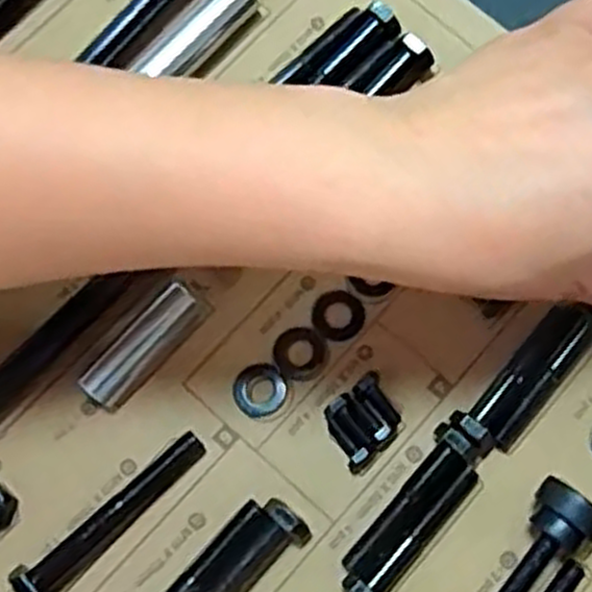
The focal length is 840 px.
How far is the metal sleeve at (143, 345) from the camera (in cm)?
31.1
